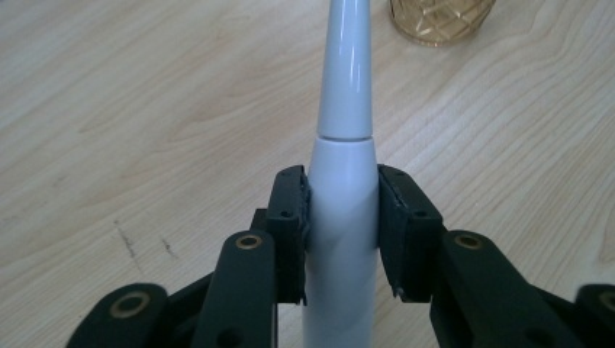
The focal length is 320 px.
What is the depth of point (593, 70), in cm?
20.8
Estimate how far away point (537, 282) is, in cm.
17.0
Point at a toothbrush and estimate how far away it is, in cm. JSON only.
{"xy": [343, 174], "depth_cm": 8.7}
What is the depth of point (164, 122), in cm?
22.9
